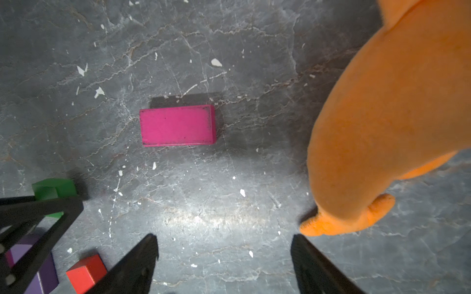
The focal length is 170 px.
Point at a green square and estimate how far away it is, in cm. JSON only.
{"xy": [51, 188], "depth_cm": 14.3}
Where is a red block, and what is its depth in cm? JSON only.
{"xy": [87, 271], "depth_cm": 16.7}
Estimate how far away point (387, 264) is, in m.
0.140
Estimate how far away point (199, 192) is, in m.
0.153
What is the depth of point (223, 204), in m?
0.151
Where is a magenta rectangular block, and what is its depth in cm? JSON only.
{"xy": [174, 126], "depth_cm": 13.1}
